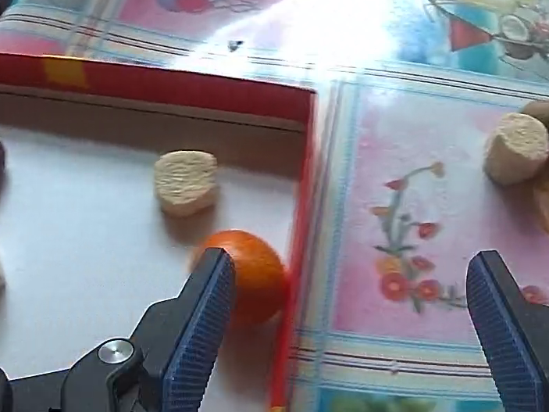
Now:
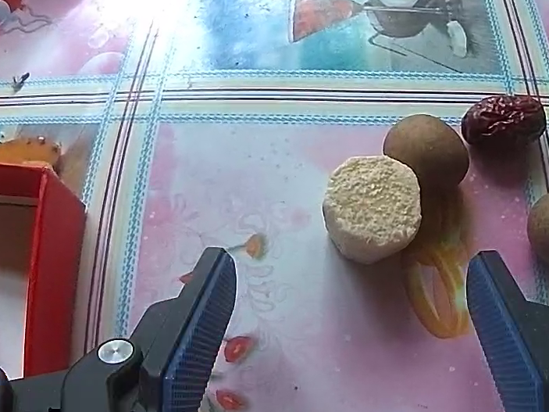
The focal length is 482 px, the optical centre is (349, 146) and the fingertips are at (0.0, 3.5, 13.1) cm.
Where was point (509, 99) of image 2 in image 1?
out of view
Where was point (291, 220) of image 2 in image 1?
[459, 156]
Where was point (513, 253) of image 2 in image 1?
out of view
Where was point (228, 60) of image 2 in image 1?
[408, 56]
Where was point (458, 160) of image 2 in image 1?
out of view
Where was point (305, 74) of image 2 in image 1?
[462, 72]
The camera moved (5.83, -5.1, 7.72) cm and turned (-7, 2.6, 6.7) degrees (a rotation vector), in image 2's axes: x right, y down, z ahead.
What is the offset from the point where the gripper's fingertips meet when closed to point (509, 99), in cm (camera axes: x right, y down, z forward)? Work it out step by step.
Same point in image 1: out of view, so can't triangulate
Estimated depth ≈ 15.3 cm
Right of the camera ≈ 5.3 cm
Down from the camera ≈ -1.5 cm
Offset = (right, down, depth) − fingertips = (5.3, -1.5, 15.3) − (0.0, 3.5, 13.1) = (5.3, -5.0, 2.2) cm
Between the fingers? no
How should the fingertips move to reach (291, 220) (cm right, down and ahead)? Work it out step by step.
Same point in image 1: (459, 156)
Lens distortion: small
With the camera's turn undone = (459, 156) rotated by (7, -2.6, -6.7) degrees = (434, 86)
Disparity in x = 434 − 291 = 143 px
Pixels from centre = 434 − 349 = 85 px
Depth = (focal length × move right − pixels from centre × move ahead) / disparity = (482 × 5.83 − 85 × 7.72) / 143 = (2810.06 − 656.2) / 143 = 2153.86 / 143 = 15.1 cm
Right of the camera = (x − centre x) × depth / focal length = (291 − 349) × 15.1 / 482 = -1.8 cm
Down from the camera = (y − centre y) × depth / focal length = (220 − 146) × 15.1 / 482 = 2.3 cm
Offset = (right, down, depth) − fingertips = (-1.8, 2.3, 15.1) − (0.0, 3.5, 13.1) = (-1.8, -1.2, 2.0) cm
Between the fingers? no
